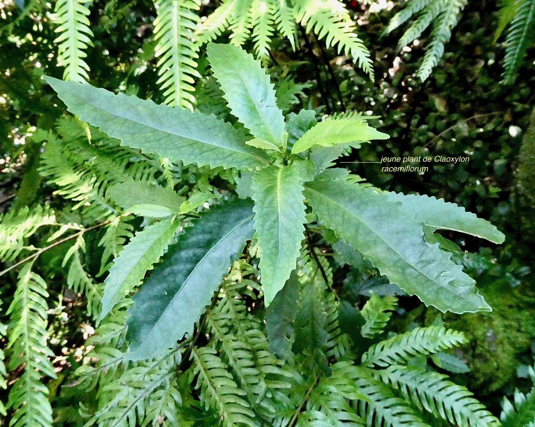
[INFO] Euclidean distance the elongated lance-shaped leaf at pixel 160,126 to point 130,139: 21 mm
[INFO] Euclidean distance point 236,159 to point 155,121: 59 mm
[INFO] point 130,139 camera range: 246 mm
[INFO] the elongated lance-shaped leaf at pixel 160,126 camera range: 253 mm
